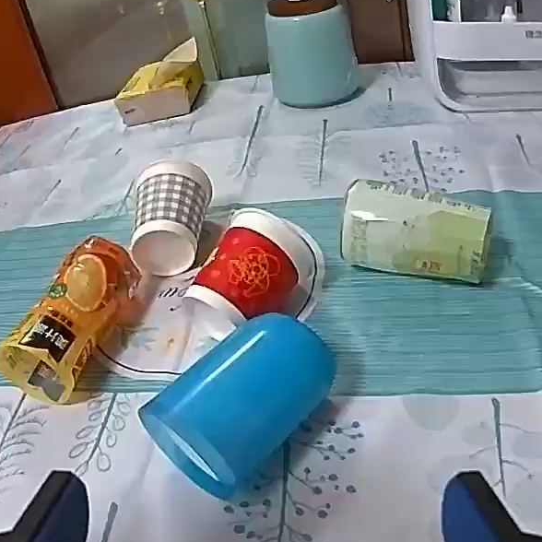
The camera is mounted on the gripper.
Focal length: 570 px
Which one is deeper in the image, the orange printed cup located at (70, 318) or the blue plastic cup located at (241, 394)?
The orange printed cup
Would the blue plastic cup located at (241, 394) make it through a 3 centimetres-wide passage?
No
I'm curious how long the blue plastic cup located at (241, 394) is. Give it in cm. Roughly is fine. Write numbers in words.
Twelve centimetres
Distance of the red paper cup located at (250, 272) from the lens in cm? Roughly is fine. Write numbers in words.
Thirty-seven centimetres
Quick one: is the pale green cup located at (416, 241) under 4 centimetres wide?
No
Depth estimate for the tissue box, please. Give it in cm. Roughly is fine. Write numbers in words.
Seventy centimetres
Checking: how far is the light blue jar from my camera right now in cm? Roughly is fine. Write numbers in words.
Sixty-one centimetres
